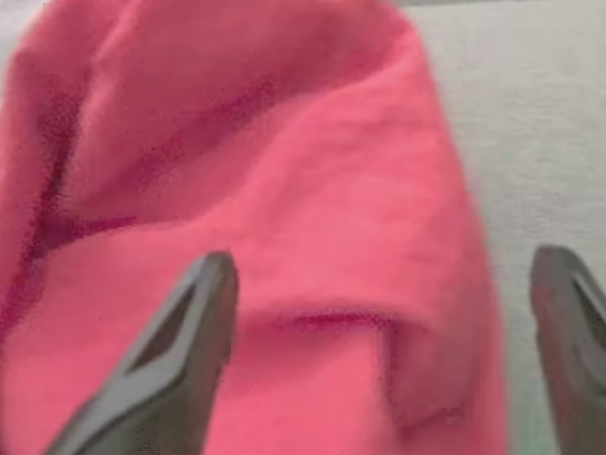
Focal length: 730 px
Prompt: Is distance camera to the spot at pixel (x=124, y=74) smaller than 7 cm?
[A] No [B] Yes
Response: A

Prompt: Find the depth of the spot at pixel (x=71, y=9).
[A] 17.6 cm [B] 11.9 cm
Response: A

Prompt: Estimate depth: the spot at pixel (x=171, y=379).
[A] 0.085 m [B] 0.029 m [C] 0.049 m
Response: A

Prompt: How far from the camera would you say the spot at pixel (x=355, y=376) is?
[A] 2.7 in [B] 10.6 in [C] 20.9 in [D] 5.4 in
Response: D

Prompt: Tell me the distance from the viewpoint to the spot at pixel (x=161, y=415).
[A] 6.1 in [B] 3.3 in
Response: B

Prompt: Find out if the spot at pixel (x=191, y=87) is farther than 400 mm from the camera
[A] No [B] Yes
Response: A

